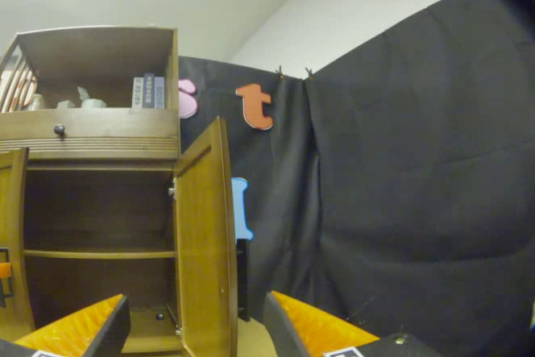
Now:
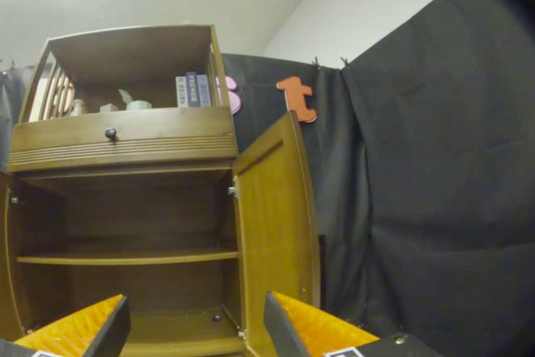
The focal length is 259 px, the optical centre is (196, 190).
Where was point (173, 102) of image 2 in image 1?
[128, 102]
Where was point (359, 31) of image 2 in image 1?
[329, 43]
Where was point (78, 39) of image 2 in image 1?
[45, 35]
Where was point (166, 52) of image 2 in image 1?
[128, 53]
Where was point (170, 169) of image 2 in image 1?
[113, 168]
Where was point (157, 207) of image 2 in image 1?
[104, 205]
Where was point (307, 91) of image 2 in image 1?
[266, 99]
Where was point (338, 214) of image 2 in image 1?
[285, 220]
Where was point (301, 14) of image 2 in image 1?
[275, 23]
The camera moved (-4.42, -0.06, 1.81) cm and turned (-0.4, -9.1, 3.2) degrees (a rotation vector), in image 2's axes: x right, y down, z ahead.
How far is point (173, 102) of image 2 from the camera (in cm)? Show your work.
Same point in image 1: (128, 102)
Lens distortion: too large to triangulate
Depth ≈ 104.9 cm
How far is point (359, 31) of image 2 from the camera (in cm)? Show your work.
Same point in image 1: (329, 43)
Lens distortion: too large to triangulate
Depth ≈ 109.4 cm
